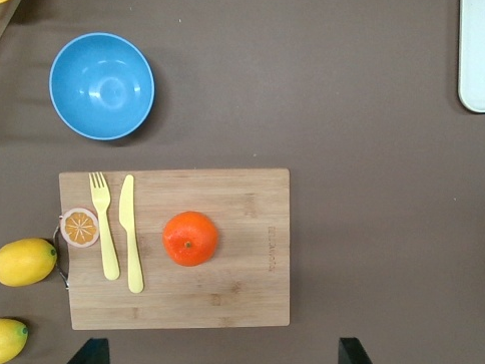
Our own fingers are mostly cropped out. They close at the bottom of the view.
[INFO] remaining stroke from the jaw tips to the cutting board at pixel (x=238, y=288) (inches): 16.0
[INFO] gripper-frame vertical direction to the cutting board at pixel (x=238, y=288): down
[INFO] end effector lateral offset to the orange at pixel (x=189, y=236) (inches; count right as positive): -2.7
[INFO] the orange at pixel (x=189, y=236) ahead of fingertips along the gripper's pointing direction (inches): 13.8
